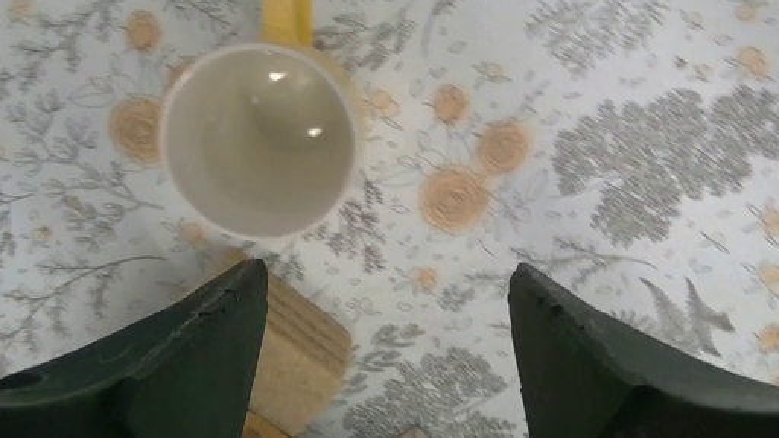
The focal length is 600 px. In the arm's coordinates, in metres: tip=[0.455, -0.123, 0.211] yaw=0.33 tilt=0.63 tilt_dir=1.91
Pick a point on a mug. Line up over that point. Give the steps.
Mug: pixel (262, 116)
Where the gripper would land: (388, 151)
Error right in the image ≈ -0.070 m
Error up in the image ≈ 0.020 m
Image right, in the arm's axes = (cos(yaw), sin(yaw)) = (cos(0.33), sin(0.33)) = (0.946, 0.324)
Image up, in the arm's axes = (-sin(yaw), cos(yaw)) = (-0.324, 0.946)
Move = error right × image right + error up × image up = -0.070 × (0.946, 0.324) + 0.020 × (-0.324, 0.946) = (-0.073, -0.004) m
New position = tip + move = (0.455, -0.123) + (-0.073, -0.004) = (0.382, -0.127) m
Distance to move = √((-0.073)² + (-0.004)²) = 0.073 m
Lined up already (within 0.02 m)? 0.073 ≥ 0.02, so no
